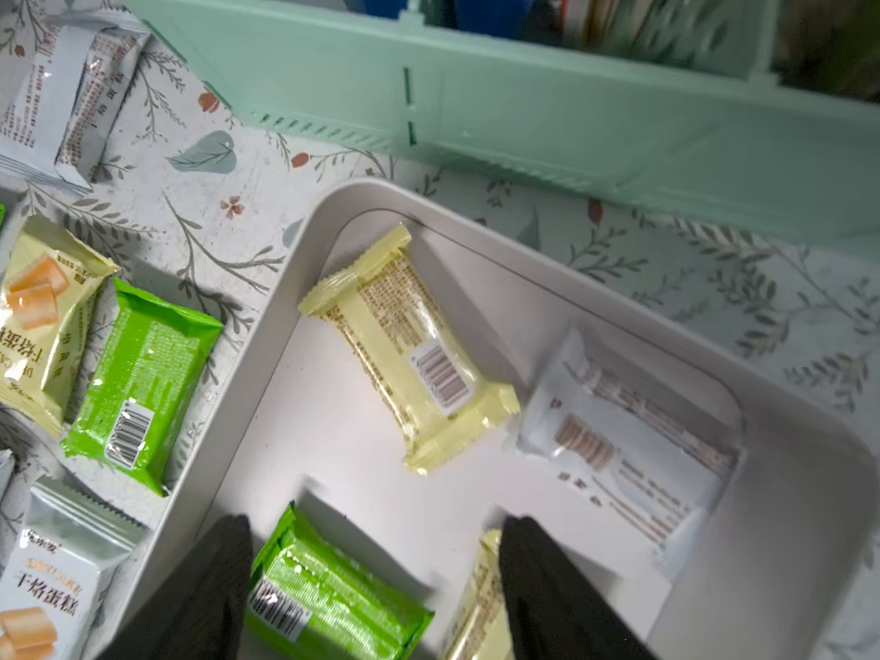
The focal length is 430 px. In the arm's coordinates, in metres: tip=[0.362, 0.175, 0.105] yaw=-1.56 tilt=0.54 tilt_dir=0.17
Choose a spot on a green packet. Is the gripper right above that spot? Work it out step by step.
Green packet: pixel (160, 344)
Spot straight below the gripper: (401, 441)
Error right in the picture ≈ -0.107 m
Error up in the picture ≈ 0.036 m
Picture right, in the arm's axes = (cos(yaw), sin(yaw)) = (cos(-1.56), sin(-1.56)) = (0.011, -1.000)
Picture up, in the arm's axes = (-sin(yaw), cos(yaw)) = (1.000, 0.011)
Move = error right × picture right + error up × picture up = -0.107 × (0.011, -1.000) + 0.036 × (1.000, 0.011) = (0.035, 0.107) m
Goal = tip + move = (0.362, 0.175) + (0.035, 0.107) = (0.397, 0.282) m
Distance to move = √(0.035² + 0.107²) = 0.113 m
Lined up (within 0.02 m)? 0.113 ≥ 0.02, so no
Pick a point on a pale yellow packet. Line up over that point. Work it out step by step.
Pale yellow packet: pixel (57, 272)
Spot straight below the gripper: (401, 441)
Error right in the picture ≈ -0.154 m
Error up in the picture ≈ 0.066 m
Picture right, in the arm's axes = (cos(yaw), sin(yaw)) = (cos(-1.56), sin(-1.56)) = (0.011, -1.000)
Picture up, in the arm's axes = (-sin(yaw), cos(yaw)) = (1.000, 0.011)
Move = error right × picture right + error up × picture up = -0.154 × (0.011, -1.000) + 0.066 × (1.000, 0.011) = (0.064, 0.155) m
Goal = tip + move = (0.362, 0.175) + (0.064, 0.155) = (0.426, 0.330) m
Distance to move = √(0.064² + 0.155²) = 0.168 m
Lined up already (within 0.02 m)? 0.168 ≥ 0.02, so no
